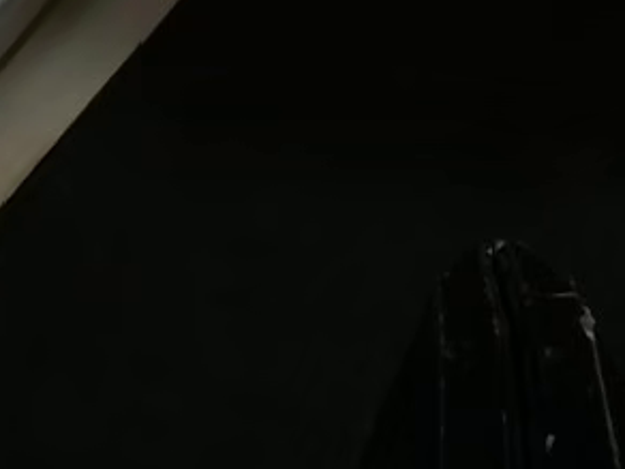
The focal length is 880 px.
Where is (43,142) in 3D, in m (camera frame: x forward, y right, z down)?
(0.668, -0.195, -0.069)

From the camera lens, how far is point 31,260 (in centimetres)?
65.6

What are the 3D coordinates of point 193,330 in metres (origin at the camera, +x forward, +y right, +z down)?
(0.644, -0.083, 0.067)

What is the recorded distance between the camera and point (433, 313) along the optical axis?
3.71 inches

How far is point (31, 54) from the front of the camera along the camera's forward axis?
670 millimetres

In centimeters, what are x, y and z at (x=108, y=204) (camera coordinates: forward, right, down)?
(65.9, -14.7, -2.3)

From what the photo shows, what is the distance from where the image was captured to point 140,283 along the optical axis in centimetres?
65.1

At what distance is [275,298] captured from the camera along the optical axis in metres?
0.646

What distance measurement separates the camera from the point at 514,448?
0.075m

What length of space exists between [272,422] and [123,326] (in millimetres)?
126

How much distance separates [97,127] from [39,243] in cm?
9.3

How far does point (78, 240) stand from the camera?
25.86 inches

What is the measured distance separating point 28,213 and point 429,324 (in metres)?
0.607

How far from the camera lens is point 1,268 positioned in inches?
25.78

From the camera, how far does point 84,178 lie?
0.662m
